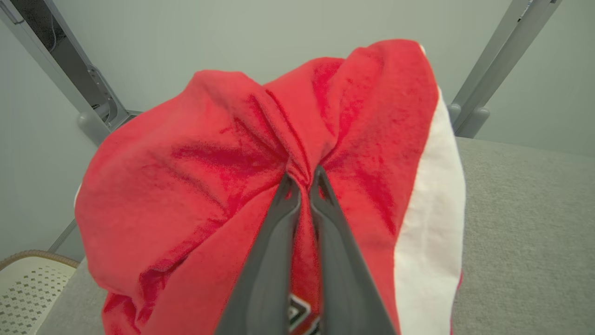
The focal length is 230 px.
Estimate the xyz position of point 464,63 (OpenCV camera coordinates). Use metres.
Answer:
(0.329, -0.192, 0.432)

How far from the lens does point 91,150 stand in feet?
1.596

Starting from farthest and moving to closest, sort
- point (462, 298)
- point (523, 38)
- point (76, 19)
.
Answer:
1. point (76, 19)
2. point (523, 38)
3. point (462, 298)

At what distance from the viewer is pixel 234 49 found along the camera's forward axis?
1.661ft

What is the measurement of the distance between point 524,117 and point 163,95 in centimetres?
91.6

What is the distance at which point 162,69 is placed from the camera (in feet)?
1.906

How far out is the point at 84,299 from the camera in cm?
17.0

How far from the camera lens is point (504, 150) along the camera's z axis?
272 millimetres

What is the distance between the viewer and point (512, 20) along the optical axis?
365 millimetres

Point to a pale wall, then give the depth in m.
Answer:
(278, 36), 0.468 m

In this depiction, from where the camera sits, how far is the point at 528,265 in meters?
0.175

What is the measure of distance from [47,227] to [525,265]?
734 millimetres

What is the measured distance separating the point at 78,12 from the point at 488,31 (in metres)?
0.883

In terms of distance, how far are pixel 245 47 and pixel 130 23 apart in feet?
0.910

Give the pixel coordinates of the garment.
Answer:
(200,181)

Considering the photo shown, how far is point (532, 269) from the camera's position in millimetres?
173

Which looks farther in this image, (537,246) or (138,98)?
(138,98)

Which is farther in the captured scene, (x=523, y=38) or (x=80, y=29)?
(x=80, y=29)

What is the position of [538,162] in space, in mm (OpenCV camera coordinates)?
(293, 3, 260)
